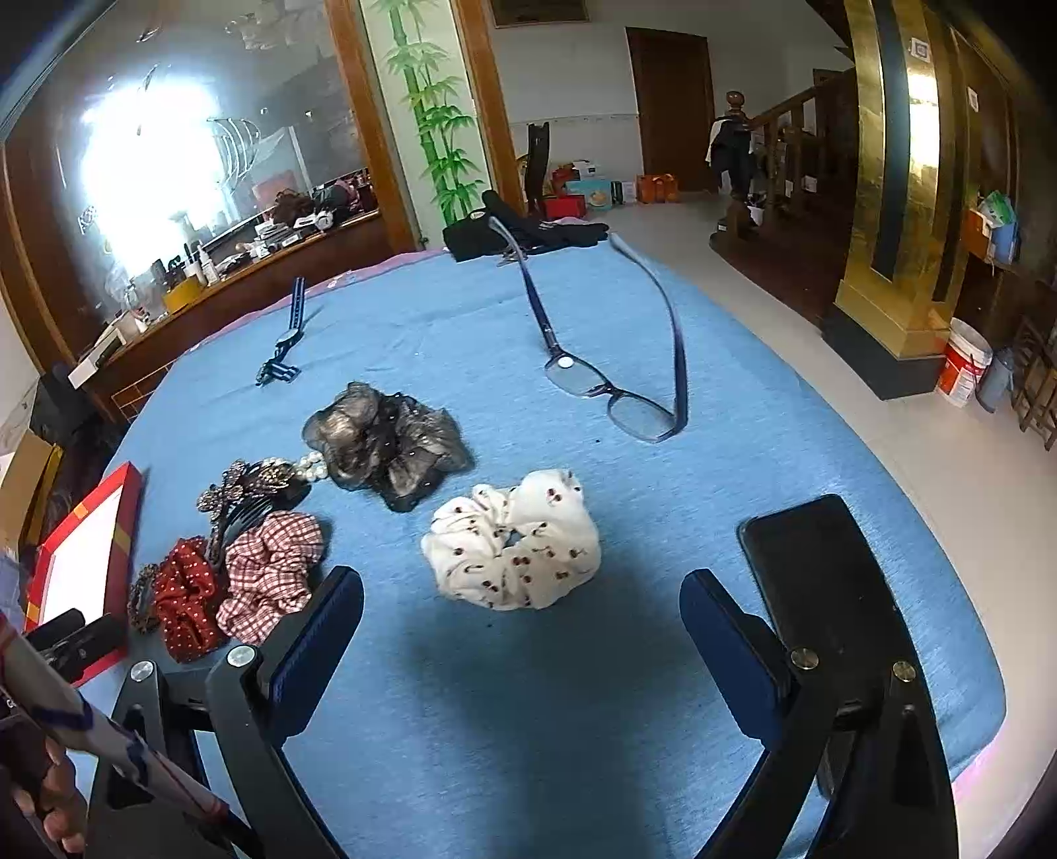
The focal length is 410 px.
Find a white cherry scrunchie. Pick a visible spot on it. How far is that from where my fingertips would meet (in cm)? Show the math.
Where the fingertips would meet: at (523, 568), depth ≈ 12.9 cm
White cherry scrunchie: at (512, 539), depth ≈ 20.5 cm
Forward = object depth − fingertip depth = 20.5 − 12.9 = 7.6 cm
Right of the fingertips ≈ -0.5 cm
Down from the fingertips ≈ 0.6 cm
Straight-line distance = √(forward² + right² + down²) = √(7.6² + (-0.5)² + 0.6²) = 7.6 cm
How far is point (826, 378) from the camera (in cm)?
133.4
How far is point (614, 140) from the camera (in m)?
3.19
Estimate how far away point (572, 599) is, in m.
0.20
